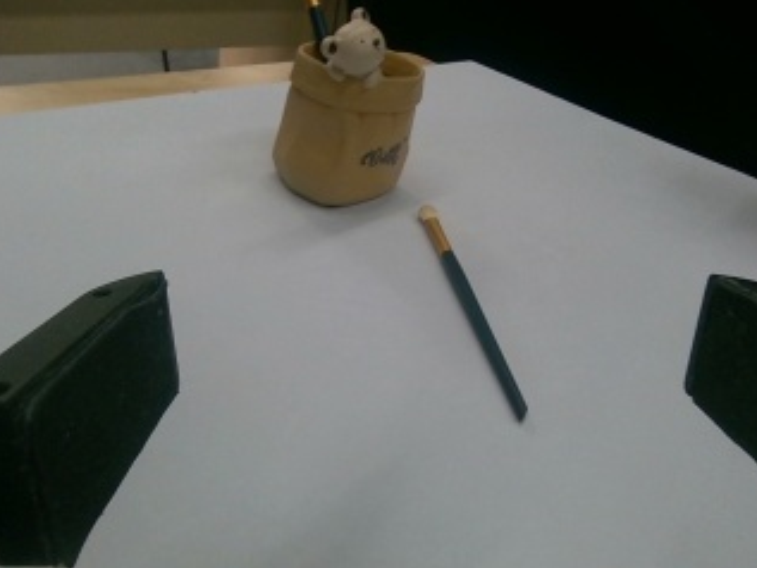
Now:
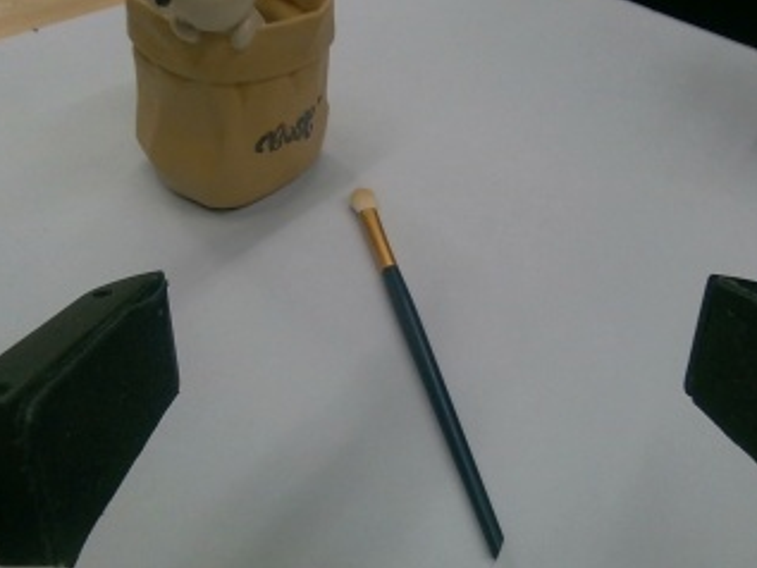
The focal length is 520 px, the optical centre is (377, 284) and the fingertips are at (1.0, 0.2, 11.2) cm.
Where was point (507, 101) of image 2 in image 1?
[537, 173]
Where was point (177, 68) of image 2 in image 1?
[324, 98]
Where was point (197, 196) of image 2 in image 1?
[310, 193]
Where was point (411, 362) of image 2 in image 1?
[464, 317]
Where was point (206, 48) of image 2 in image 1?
[347, 85]
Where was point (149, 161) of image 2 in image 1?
[276, 171]
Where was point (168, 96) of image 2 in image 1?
[310, 119]
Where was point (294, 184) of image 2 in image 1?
[378, 200]
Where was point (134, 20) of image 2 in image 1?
[298, 69]
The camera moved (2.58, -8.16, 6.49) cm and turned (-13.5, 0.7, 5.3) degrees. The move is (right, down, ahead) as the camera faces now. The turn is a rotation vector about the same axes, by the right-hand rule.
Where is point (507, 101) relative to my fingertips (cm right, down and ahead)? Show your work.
Match in image 1: (537, 173)
Lens distortion: small
Without the rotation = (537, 173) rotated by (13.5, -0.7, -5.3) degrees = (526, 20)
Parallax in y = 20 - 101 = -81 px
Pixels from centre = 20 - 284 = -264 px
Depth = (focal length * move down - pixels from centre * move ahead) / parallax = (520 * (-8.16) - (-264) * 6.49) / (-81) = (-4243.2 - (-1713.36)) / (-81) = -2529.84 / (-81) = 31.2 cm
Right of the camera = (x - centre x) * depth / focal length = (507 - 377) * 31.2 / 520 = 7.8 cm
Down from the camera = (y - centre y) * depth / focal length = (101 - 284) * 31.2 / 520 = -11.0 cm
From the fingertips = (right, down, depth) - fingertips = (7.8, -11.0, 31.2) - (1.0, 0.2, 11.2) = (6.8, -11.2, 20.0) cm
If I closed now, would that point be between the fingertips? no
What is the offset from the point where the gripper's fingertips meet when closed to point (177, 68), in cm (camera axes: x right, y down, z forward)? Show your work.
Match in image 1: (324, 98)
Lens distortion: small
Without the rotation = (324, 98) rotated by (13.5, -0.7, -5.3) degrees = (285, -49)
Parallax in y = -49 - 68 = -117 px
Pixels from centre = -49 - 284 = -333 px
Depth = (focal length * move down - pixels from centre * move ahead) / parallax = (520 * (-8.16) - (-333) * 6.49) / (-117) = (-4243.2 - (-2161.17)) / (-117) = -2082.03 / (-117) = 17.8 cm
Right of the camera = (x - centre x) * depth / focal length = (177 - 377) * 17.8 / 520 = -6.8 cm
Down from the camera = (y - centre y) * depth / focal length = (68 - 284) * 17.8 / 520 = -7.4 cm
From the fingertips = (right, down, depth) - fingertips = (-6.8, -7.4, 17.8) - (1.0, 0.2, 11.2) = (-7.8, -7.6, 6.6) cm
If I closed now, would that point be between the fingertips? no
